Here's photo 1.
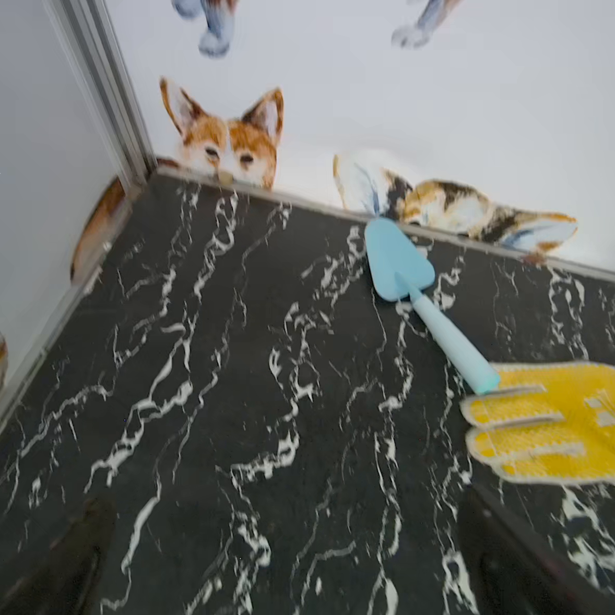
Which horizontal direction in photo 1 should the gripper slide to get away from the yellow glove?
left
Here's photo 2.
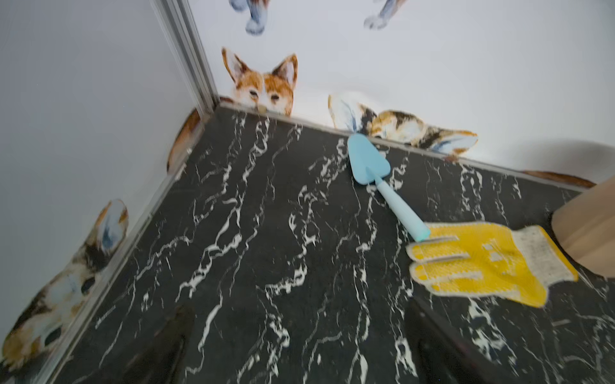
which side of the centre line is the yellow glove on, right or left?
right
